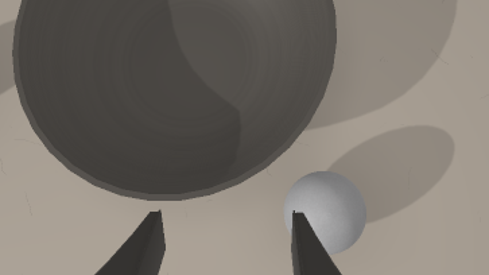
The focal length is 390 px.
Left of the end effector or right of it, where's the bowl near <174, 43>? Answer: left
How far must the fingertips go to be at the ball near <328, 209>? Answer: approximately 6.7cm
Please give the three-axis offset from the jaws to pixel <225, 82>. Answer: left 1.0cm, then up 0.6cm, then forward 11.6cm
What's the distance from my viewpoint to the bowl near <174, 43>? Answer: approximately 23.1cm
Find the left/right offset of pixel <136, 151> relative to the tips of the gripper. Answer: left 5.5cm
